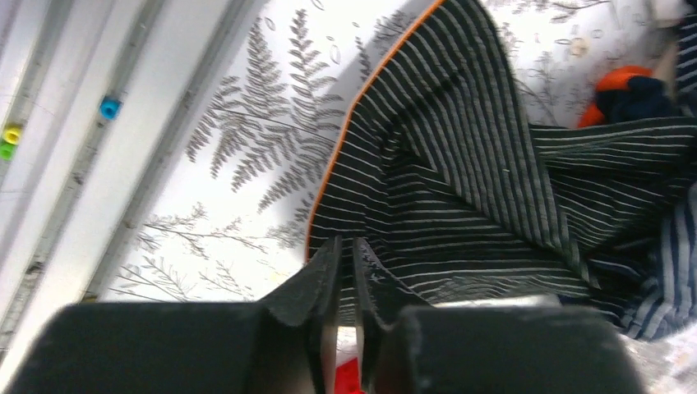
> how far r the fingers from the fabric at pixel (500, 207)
Around 3.9in.
